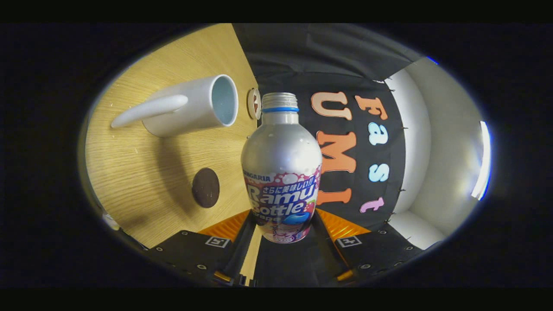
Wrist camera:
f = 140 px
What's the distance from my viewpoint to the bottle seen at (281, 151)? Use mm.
The bottle seen at (281, 151) sits about 84 mm away.
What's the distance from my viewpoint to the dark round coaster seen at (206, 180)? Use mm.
The dark round coaster seen at (206, 180) sits about 246 mm away.
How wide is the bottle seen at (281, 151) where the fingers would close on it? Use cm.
Roughly 5.5 cm.
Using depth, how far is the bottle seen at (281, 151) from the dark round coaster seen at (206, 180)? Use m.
Straight line: 0.223 m.
